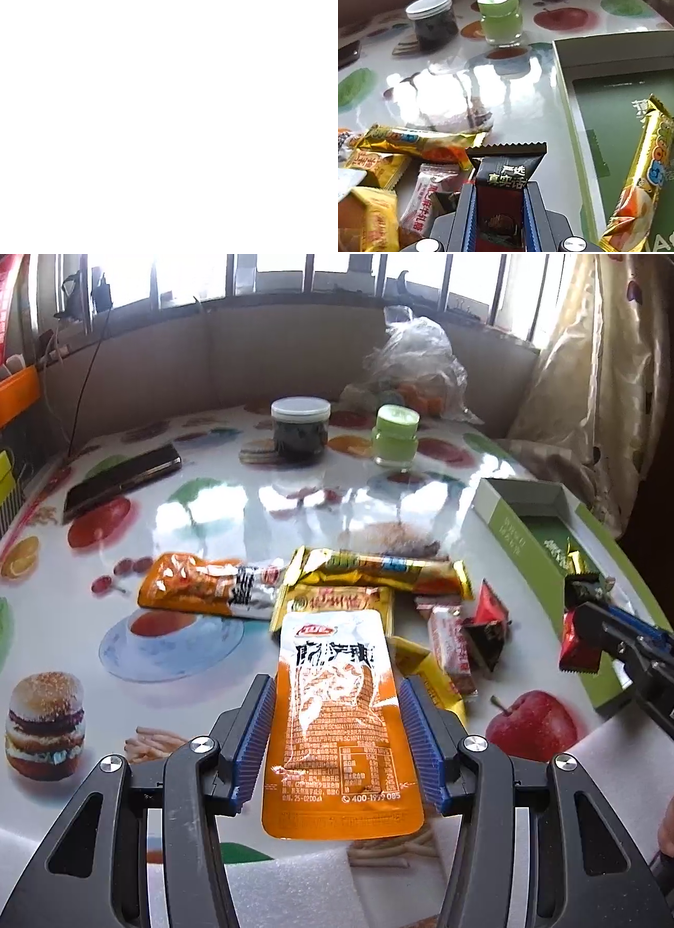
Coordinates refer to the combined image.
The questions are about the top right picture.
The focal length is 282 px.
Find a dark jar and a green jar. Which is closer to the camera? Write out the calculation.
Dark jar: at (433, 22), depth: about 38.5 cm
Green jar: at (500, 17), depth: about 33.8 cm
Depths: 33.8 < 38.5
Answer: green jar
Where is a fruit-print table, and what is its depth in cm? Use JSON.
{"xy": [443, 90], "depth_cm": 31.4}
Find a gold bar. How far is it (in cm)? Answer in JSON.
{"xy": [644, 172], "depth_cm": 15.9}
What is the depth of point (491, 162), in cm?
12.4
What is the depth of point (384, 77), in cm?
36.4
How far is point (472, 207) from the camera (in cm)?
10.4
